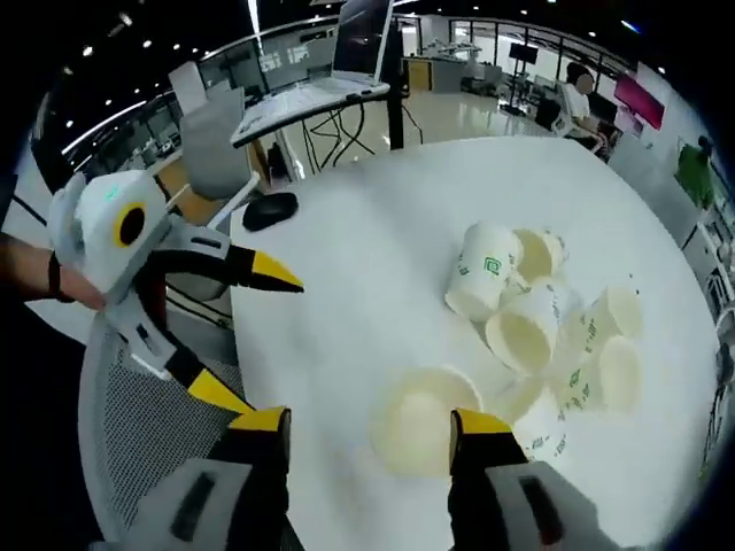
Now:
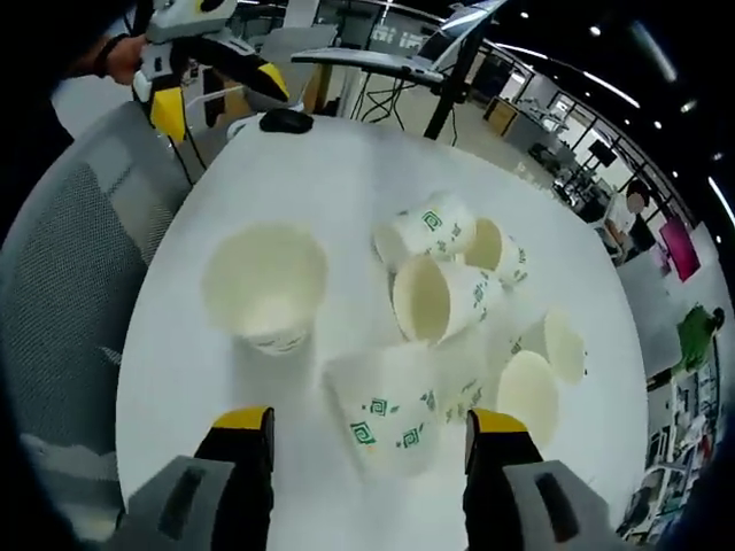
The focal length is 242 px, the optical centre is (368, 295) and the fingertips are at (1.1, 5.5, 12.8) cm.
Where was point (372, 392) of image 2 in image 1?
[531, 436]
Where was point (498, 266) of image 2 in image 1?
[553, 268]
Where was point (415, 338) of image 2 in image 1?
[520, 368]
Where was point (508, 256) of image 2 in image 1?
[556, 255]
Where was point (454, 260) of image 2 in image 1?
[522, 289]
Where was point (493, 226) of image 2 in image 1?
[532, 234]
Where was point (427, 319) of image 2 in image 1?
[527, 352]
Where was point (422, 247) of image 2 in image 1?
[495, 294]
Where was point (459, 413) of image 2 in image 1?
[576, 403]
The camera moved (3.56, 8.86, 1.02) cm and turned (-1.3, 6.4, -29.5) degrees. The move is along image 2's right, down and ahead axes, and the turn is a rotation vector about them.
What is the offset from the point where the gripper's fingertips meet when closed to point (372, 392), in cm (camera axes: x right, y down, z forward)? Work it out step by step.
In image 1: (531, 436)
Lens distortion: too large to triangulate
Estimated depth ≈ 12.4 cm
Right of the camera ≈ 0.2 cm
Down from the camera ≈ 5.3 cm
From the fingertips = (right, down, depth) − fingertips = (0.2, 5.3, 12.4) − (1.1, 5.5, 12.8) = (-0.9, -0.2, -0.4) cm
Would the fingertips close on that exact spot? yes
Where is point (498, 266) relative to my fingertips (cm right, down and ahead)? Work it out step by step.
In image 1: (553, 268)
Lens distortion: too large to triangulate
Estimated depth ≈ 20.9 cm
Right of the camera ≈ 12.6 cm
Down from the camera ≈ -2.8 cm
From the fingertips = (right, down, depth) − fingertips = (12.6, -2.8, 20.9) − (1.1, 5.5, 12.8) = (11.5, -8.3, 8.1) cm
Would the fingertips close on that exact spot? no
